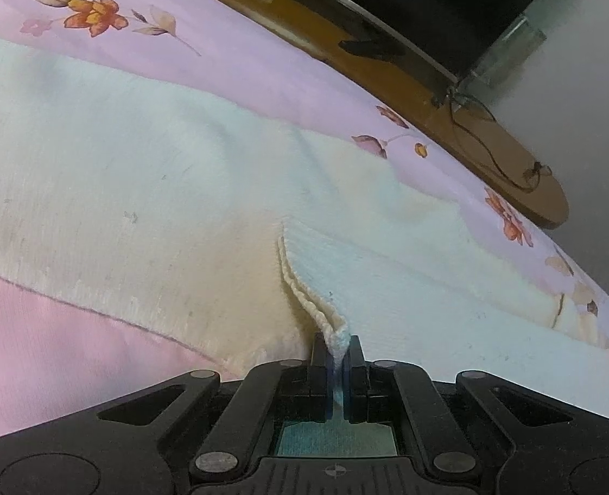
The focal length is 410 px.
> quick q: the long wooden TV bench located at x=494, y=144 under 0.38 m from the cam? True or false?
false
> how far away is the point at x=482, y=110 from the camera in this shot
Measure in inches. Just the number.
36.7
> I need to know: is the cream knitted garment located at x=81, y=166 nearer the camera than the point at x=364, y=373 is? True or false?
false
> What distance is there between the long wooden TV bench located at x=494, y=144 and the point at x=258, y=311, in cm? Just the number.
81.8
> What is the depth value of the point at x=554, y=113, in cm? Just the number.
90.0
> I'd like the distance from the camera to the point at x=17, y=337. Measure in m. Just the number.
0.093
